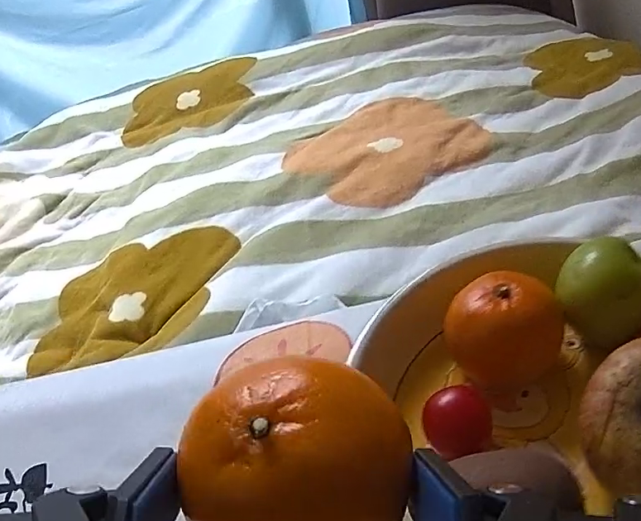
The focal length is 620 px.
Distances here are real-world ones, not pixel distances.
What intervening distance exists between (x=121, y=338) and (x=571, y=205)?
1.799 feet

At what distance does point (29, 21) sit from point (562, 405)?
61.32 inches

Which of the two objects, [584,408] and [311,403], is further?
[584,408]

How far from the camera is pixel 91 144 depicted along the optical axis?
113.3 centimetres

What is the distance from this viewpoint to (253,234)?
0.763 meters

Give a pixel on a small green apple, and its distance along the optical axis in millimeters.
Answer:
[608,290], 268 millimeters

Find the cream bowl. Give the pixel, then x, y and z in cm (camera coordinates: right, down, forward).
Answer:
(381, 326), at (3.0, 3.2, 30.4)

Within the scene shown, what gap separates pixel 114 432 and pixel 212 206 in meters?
0.533

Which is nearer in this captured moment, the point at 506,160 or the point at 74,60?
the point at 506,160

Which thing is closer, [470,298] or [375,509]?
[375,509]

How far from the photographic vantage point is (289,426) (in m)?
0.118

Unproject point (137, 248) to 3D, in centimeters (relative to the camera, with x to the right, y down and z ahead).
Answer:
(-24.3, -1.8, 80.1)

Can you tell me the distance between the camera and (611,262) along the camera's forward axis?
272 millimetres

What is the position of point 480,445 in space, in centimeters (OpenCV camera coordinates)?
(7.0, 7.9, 25.3)

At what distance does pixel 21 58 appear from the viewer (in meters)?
1.424

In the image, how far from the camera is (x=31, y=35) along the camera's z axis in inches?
55.05

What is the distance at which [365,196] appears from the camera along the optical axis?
0.778 meters

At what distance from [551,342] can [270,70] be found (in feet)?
3.200

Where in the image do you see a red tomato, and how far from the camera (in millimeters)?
[456, 420], 256 millimeters

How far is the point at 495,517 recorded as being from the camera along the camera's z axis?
0.312ft

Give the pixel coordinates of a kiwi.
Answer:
(520, 471)
